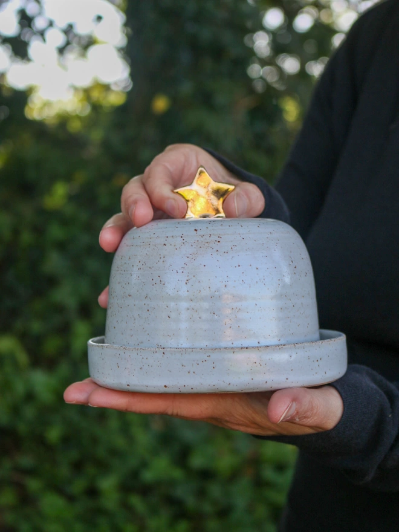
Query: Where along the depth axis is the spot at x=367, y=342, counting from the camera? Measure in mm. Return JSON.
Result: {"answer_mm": 675}
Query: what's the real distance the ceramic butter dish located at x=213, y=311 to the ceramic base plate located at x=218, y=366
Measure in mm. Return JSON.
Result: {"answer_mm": 33}
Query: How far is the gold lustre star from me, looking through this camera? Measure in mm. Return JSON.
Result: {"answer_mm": 603}
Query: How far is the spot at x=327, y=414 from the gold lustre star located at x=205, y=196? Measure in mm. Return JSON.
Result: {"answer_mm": 162}
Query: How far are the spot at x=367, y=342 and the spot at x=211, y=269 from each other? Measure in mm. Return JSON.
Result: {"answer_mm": 191}
